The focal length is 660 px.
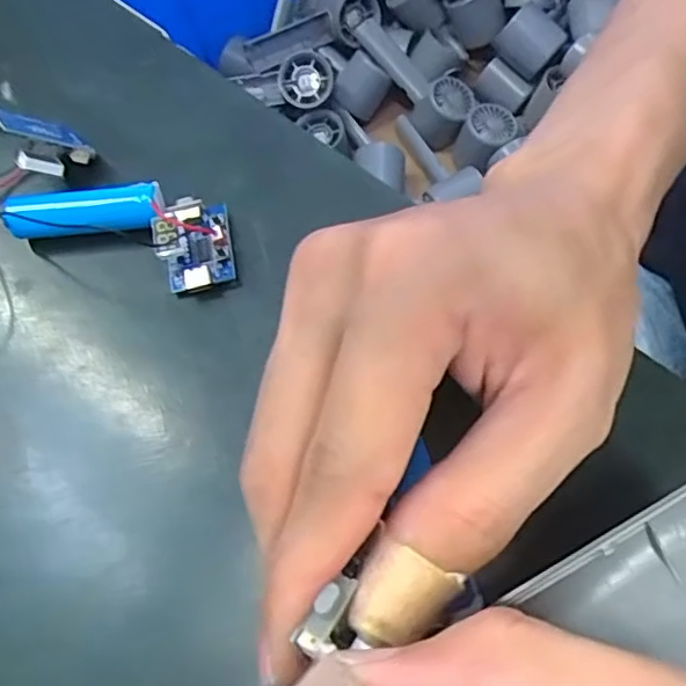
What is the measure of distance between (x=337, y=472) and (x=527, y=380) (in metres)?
0.046

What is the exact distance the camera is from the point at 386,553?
0.411ft

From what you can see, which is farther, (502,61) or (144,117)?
(502,61)

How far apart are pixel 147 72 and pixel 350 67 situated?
50.4cm

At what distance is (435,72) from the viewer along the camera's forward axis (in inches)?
28.85

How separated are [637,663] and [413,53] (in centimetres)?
73.3

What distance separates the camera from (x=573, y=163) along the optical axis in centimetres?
18.2

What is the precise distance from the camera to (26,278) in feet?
0.745

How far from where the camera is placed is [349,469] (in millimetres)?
120

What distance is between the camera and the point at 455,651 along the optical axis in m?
0.105

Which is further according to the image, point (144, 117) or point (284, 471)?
point (144, 117)

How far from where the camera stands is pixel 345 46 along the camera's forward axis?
28.80 inches

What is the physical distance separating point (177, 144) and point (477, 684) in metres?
0.207

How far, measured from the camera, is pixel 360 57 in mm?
714

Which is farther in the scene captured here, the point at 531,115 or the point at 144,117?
the point at 531,115

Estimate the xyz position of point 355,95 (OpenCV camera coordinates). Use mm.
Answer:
(14, -275, 735)

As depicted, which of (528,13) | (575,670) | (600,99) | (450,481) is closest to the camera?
(575,670)

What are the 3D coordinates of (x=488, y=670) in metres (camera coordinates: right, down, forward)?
(0.022, 0.050, 0.100)

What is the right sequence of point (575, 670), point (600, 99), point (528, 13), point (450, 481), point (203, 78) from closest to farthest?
point (575, 670), point (450, 481), point (600, 99), point (203, 78), point (528, 13)

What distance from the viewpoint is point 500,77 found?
704mm

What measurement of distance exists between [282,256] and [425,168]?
0.517 metres

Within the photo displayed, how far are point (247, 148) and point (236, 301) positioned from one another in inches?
2.28

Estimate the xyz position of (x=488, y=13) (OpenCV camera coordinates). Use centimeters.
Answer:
(15.7, -35.5, 71.3)
